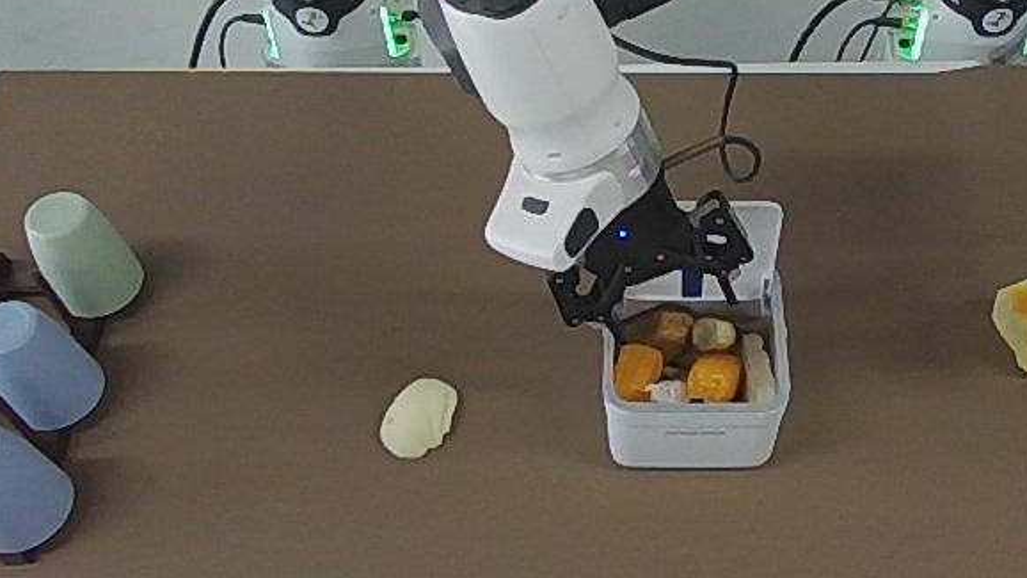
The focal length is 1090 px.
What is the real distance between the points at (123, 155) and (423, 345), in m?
0.415
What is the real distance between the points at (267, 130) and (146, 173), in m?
0.129
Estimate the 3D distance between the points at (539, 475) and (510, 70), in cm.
43.5
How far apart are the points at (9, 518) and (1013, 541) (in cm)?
80.8
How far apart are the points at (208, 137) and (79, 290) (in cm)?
25.3
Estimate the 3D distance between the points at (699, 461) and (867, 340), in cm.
21.6
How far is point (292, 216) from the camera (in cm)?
110.9
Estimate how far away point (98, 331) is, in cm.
100.7
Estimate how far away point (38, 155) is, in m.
1.149
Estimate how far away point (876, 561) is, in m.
0.908
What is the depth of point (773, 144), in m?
1.181
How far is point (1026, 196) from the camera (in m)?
1.135
